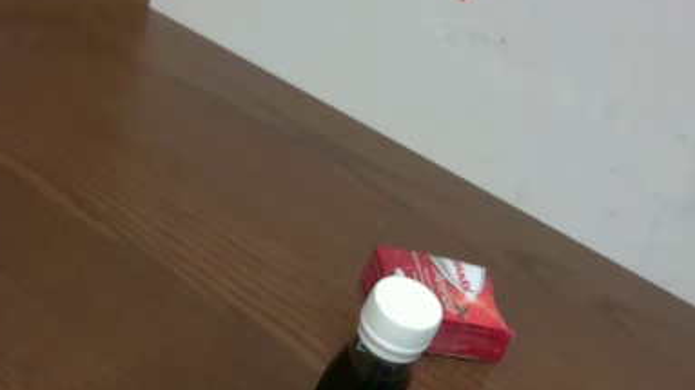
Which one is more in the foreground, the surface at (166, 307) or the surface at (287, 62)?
the surface at (166, 307)
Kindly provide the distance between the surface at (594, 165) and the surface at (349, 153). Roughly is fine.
around 245 millimeters
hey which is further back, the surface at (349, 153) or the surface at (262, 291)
the surface at (349, 153)
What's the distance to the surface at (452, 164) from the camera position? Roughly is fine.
around 643 millimeters
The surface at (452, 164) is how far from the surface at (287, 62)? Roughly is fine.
around 225 millimeters
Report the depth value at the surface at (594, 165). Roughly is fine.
around 577 millimeters
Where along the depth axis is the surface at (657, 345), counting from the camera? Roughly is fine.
around 482 millimeters
